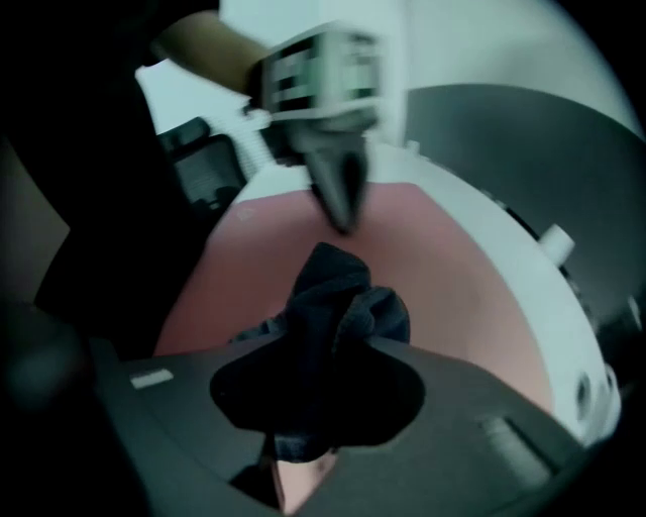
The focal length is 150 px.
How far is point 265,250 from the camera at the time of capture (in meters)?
0.187

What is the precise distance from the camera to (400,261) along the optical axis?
0.153m

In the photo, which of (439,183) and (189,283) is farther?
(439,183)

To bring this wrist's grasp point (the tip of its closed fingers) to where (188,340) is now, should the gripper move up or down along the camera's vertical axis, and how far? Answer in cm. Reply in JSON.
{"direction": "down", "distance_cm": 3.3}

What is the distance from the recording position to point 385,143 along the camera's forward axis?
2.015ft

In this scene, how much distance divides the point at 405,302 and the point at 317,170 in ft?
0.464

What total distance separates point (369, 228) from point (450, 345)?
0.506 feet

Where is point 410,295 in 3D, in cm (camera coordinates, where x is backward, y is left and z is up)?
(-12.6, -8.1, -3.6)

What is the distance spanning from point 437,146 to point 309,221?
0.478 m

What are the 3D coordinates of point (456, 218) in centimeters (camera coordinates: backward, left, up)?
(-19.9, -22.1, 6.1)

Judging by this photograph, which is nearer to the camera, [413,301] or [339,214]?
[413,301]

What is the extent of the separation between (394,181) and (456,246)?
0.692 ft

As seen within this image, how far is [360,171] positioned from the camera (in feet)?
0.545

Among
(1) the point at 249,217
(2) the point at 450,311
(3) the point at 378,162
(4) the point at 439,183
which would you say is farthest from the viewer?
(3) the point at 378,162

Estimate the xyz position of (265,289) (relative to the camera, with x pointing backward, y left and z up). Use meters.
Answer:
(-0.148, 0.056, -0.034)

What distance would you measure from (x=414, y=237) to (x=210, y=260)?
0.910 ft

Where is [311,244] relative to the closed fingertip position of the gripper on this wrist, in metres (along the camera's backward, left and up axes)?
(-0.078, 0.006, 0.066)

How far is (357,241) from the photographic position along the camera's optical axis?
0.588 feet

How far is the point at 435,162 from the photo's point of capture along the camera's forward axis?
1.216 ft

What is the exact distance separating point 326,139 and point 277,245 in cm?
13.2

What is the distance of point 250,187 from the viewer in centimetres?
37.6

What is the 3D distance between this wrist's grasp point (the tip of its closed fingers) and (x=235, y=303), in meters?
0.087

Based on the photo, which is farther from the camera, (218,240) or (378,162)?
(378,162)

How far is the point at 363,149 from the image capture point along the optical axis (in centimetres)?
14.8

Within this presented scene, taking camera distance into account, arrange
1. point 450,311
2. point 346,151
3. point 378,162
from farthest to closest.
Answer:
point 378,162 > point 346,151 > point 450,311

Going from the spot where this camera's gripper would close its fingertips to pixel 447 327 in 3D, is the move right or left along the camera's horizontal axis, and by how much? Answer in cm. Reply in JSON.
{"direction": "right", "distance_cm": 11.3}

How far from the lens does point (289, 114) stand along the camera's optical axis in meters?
0.089
